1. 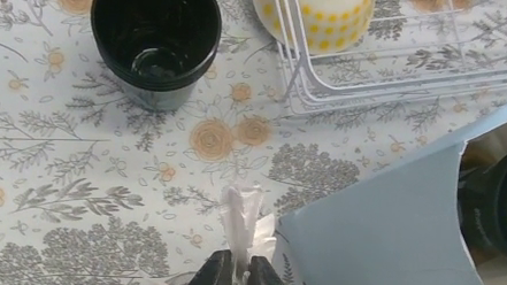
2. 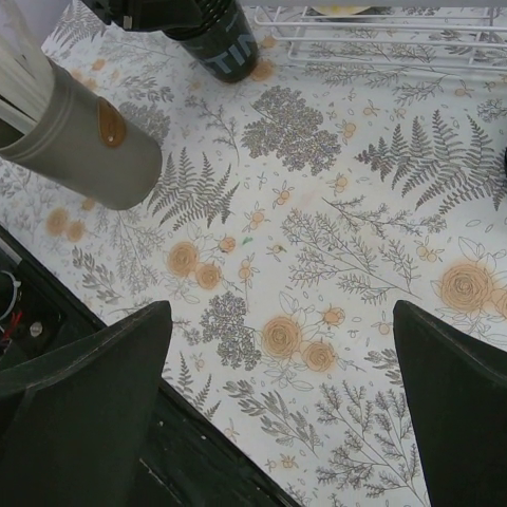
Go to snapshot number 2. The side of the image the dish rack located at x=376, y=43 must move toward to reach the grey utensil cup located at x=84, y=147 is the left.
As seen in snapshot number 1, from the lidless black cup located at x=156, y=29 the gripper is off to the right.
